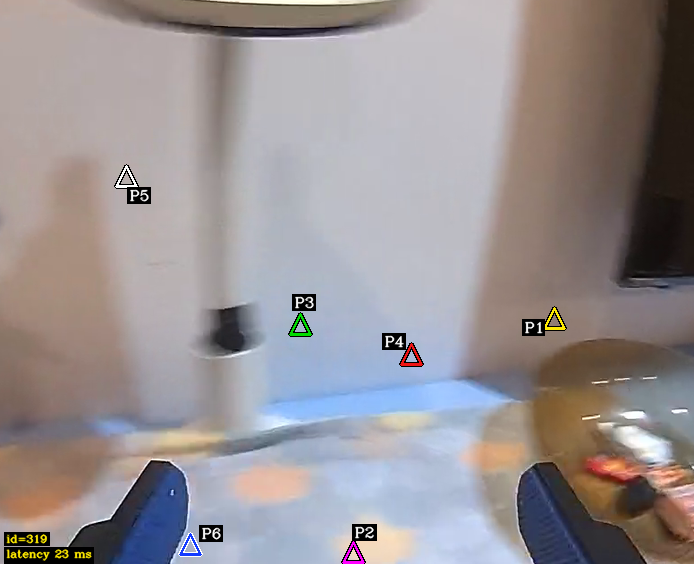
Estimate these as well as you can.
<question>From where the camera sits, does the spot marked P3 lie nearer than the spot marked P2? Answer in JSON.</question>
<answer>{"result": false}</answer>
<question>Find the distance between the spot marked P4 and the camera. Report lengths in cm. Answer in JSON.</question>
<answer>{"result_cm": 54.5}</answer>
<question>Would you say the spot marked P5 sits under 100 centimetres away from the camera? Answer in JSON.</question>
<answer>{"result": true}</answer>
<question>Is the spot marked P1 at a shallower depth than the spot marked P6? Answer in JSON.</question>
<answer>{"result": false}</answer>
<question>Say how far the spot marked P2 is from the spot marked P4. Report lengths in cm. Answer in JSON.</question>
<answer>{"result_cm": 23.5}</answer>
